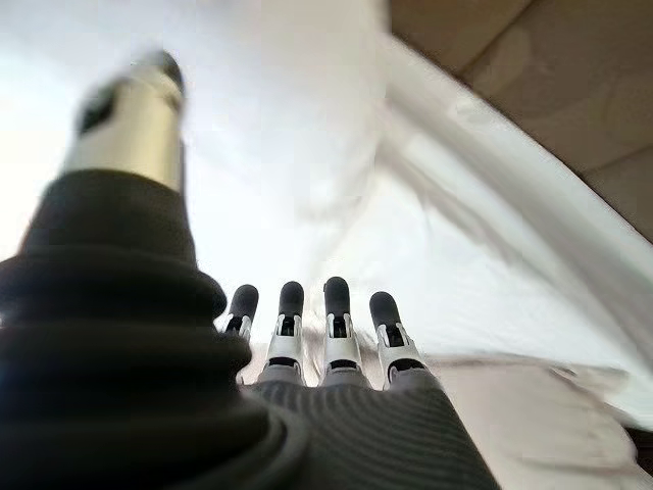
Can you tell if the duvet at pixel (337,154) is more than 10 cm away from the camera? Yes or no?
Yes
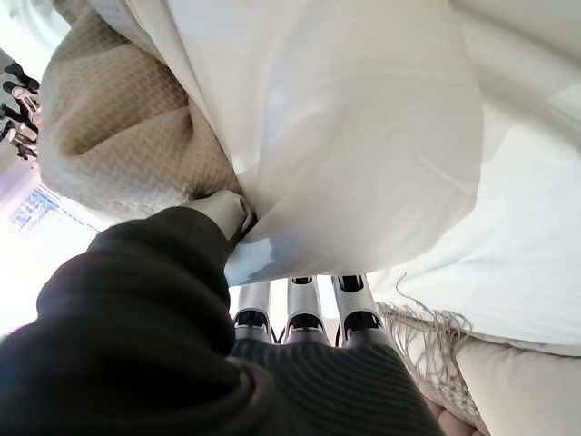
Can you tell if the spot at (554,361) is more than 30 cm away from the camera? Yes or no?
Yes
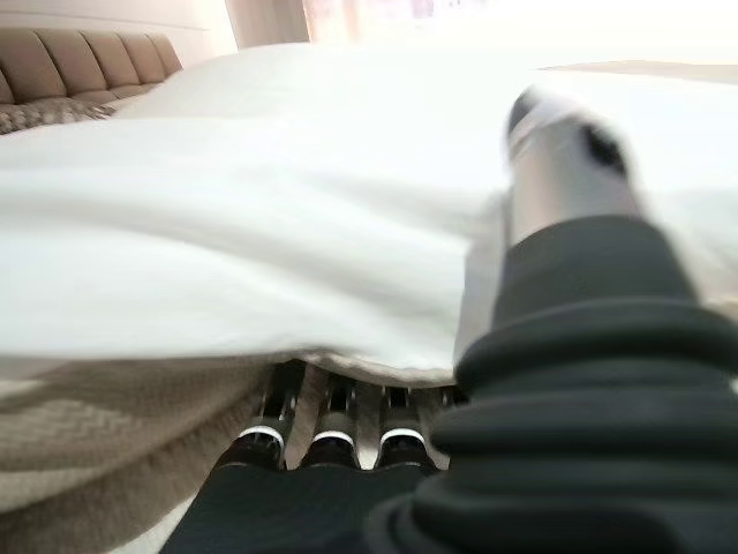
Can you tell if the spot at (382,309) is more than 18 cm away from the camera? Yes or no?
No
